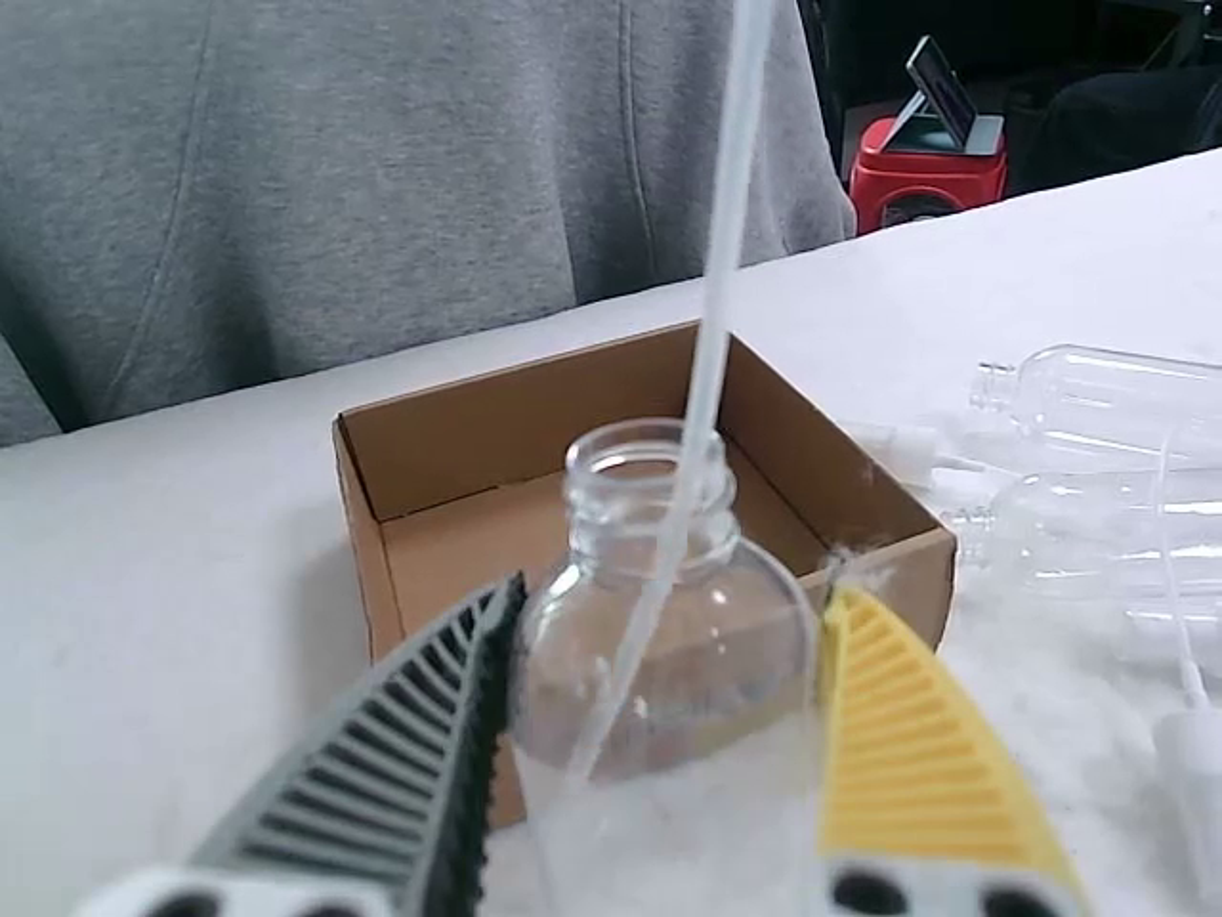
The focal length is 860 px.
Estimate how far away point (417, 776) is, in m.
0.091
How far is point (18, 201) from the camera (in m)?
0.378
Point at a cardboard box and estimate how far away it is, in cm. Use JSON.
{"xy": [451, 469], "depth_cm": 33.7}
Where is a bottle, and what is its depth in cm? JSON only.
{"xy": [690, 820], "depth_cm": 11.7}
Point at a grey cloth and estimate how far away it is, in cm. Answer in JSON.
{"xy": [256, 191], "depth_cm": 39.4}
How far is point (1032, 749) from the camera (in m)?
0.234
